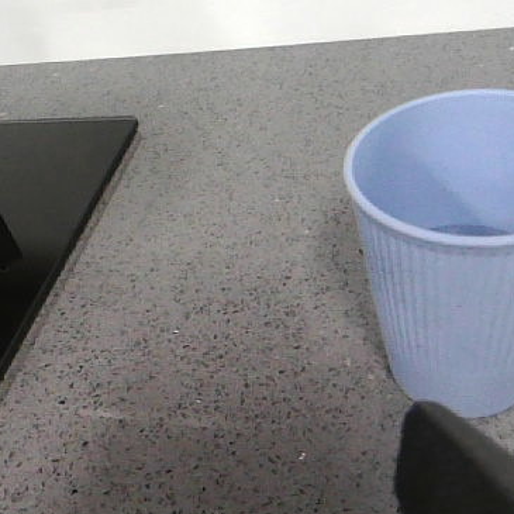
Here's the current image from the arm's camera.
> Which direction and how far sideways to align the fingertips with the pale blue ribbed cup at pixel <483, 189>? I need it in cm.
right 11.3
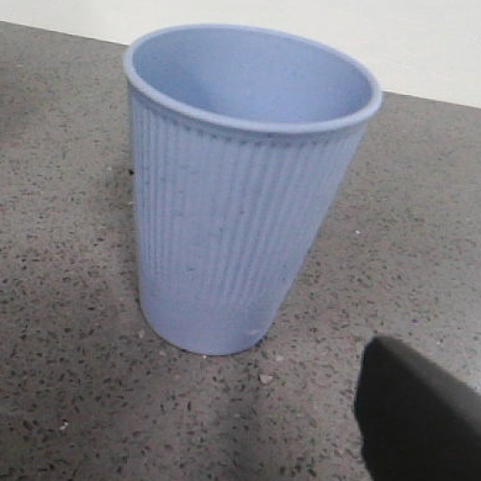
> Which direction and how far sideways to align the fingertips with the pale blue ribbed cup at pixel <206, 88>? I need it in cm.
right 2.1
